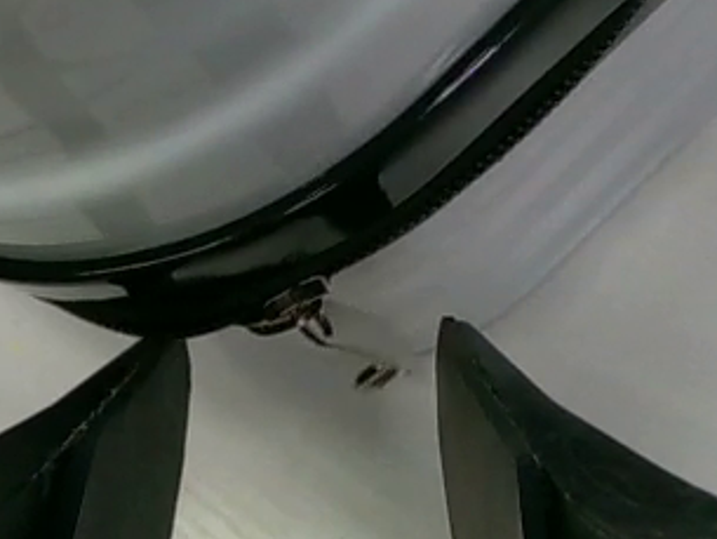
(1) Point (x=238, y=474) is how far from the camera? Measure in millimeters. Leave out the unit.
Solution: 252
(2) Okay, point (x=570, y=224) versus point (x=24, y=401): which one's closer to the camera?
Solution: point (x=570, y=224)
(3) From this vantage point, how far off is point (x=196, y=201)? Measure in millimeters. Leave out the unit.
Solution: 112
(4) Distance from point (x=652, y=184) to point (x=501, y=107)? Measure in millimeters. Leave out the unit.
Solution: 127
(5) camera to point (x=501, y=107) distance pls
Measure in millimeters. Leave out the unit.
Solution: 124
(6) Let me check the distance from point (x=570, y=224) to point (x=62, y=267). Measure in millimeters. Leave out the unit.
Solution: 135
(7) For this image, determine the depth of point (x=652, y=184). Measure in millimeters. Leave out the unit.
Solution: 239
(8) what's the real distance point (x=238, y=474) to point (x=24, y=401)
Measure in millimeters. Leave out the unit.
Solution: 75
